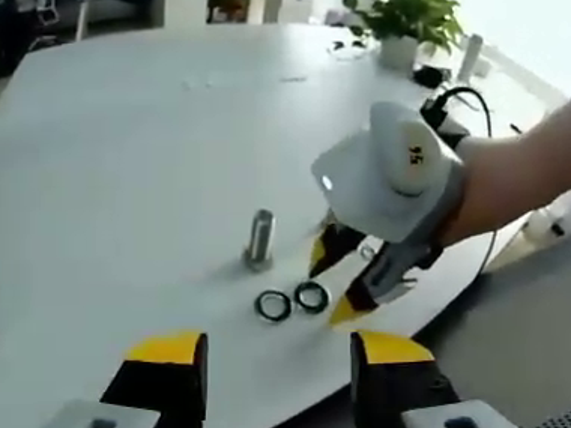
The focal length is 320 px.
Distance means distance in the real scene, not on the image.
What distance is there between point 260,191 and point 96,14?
4.841m

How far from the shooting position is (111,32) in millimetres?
3088

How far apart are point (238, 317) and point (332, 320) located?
0.276ft

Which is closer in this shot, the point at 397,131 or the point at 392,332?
the point at 397,131

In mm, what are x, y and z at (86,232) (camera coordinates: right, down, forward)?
(-220, 23, 303)

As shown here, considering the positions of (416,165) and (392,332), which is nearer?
(416,165)

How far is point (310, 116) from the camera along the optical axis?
1.858ft

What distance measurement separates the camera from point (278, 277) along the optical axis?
1.026ft

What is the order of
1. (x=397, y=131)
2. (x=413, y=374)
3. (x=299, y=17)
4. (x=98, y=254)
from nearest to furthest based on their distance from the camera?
(x=413, y=374) → (x=397, y=131) → (x=98, y=254) → (x=299, y=17)

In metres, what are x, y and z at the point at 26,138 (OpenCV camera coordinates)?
(-0.438, -0.120, 0.395)

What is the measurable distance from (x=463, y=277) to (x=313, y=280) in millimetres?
194

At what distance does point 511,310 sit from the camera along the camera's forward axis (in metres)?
0.313

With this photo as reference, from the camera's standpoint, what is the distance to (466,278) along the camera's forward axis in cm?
34.3

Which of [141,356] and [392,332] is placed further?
[392,332]

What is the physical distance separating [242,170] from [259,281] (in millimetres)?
174

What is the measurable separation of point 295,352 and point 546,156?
246 millimetres

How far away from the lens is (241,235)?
0.343 metres

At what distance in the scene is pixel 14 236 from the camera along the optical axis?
0.890 feet

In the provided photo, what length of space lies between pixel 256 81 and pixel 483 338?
630mm

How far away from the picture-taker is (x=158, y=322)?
0.254 m

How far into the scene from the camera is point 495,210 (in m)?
0.179

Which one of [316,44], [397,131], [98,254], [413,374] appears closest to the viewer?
[413,374]

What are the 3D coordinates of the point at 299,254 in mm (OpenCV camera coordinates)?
(15, 43, 337)
